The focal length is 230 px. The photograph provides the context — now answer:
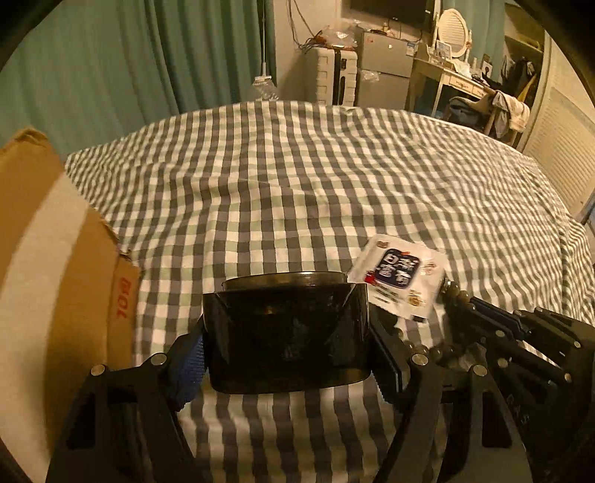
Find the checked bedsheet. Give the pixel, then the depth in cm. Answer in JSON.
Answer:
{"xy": [298, 178], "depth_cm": 20.2}

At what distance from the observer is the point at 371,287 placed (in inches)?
5.70

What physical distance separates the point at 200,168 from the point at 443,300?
250mm

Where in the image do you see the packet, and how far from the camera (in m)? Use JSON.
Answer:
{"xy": [400, 275], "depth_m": 0.142}

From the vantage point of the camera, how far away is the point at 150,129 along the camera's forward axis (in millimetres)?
248

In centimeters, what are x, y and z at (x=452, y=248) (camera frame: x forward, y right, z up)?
(15.9, 13.9, 0.5)

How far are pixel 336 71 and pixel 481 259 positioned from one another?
144.6 cm

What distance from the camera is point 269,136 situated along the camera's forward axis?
0.24m

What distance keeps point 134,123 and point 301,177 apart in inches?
61.50

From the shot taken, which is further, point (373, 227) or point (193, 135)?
point (193, 135)

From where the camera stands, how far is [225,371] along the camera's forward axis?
8.2cm

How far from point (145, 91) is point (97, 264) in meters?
1.76

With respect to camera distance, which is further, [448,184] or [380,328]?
[448,184]

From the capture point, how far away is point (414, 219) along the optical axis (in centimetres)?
17.7

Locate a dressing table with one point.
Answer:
(446, 74)

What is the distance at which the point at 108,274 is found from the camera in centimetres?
11.1

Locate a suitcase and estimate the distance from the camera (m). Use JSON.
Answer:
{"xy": [335, 74], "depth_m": 1.072}

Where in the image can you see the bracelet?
(420, 349)

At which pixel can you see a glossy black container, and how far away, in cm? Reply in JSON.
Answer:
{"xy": [286, 327], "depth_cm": 8.3}

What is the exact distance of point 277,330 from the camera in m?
0.08

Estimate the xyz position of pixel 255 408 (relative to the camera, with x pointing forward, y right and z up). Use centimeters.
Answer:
(11.2, -1.9, -9.1)

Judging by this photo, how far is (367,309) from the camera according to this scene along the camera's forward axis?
92 mm

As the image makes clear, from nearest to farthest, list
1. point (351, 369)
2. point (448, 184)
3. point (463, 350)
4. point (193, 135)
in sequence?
1. point (351, 369)
2. point (463, 350)
3. point (448, 184)
4. point (193, 135)
